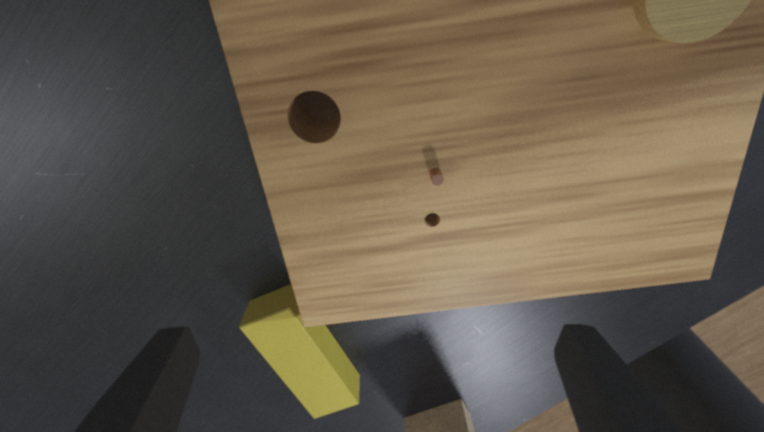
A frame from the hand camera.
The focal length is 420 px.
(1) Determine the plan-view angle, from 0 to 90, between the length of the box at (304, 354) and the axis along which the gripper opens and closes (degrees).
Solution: Around 65°
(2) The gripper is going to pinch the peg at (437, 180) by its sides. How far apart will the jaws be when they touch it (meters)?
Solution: Around 0.005 meters
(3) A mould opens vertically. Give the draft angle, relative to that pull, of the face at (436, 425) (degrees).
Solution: Around 0°
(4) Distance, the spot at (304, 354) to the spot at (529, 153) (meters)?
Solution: Around 0.166 meters
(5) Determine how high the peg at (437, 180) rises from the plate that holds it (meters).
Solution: Around 0.007 meters
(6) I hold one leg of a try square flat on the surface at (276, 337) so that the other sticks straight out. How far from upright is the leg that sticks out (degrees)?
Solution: Around 0°
